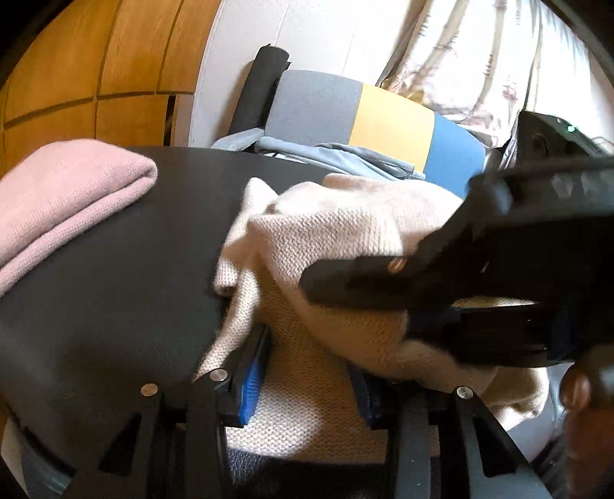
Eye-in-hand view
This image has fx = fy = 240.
<question>Find the distance between the dark tabletop located at <115, 269> and the camera. (in millimetres) A rough figure will do. Write numbers in words.</question>
<answer>one hundred forty-five millimetres</answer>
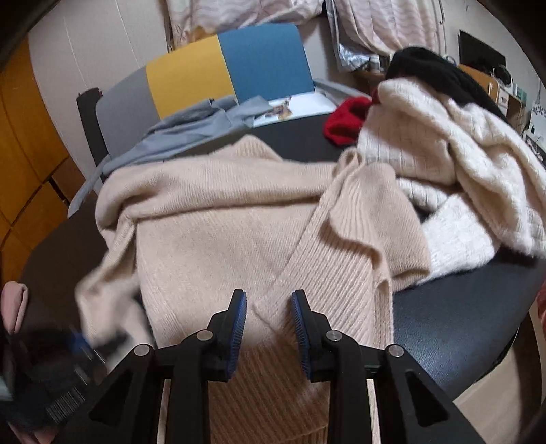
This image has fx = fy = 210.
<question>Find the distance between point <144, 110> and the camera. (in millimetres) A rough figure will do. Write numbers in words.</question>
<answer>seven hundred thirty-six millimetres</answer>
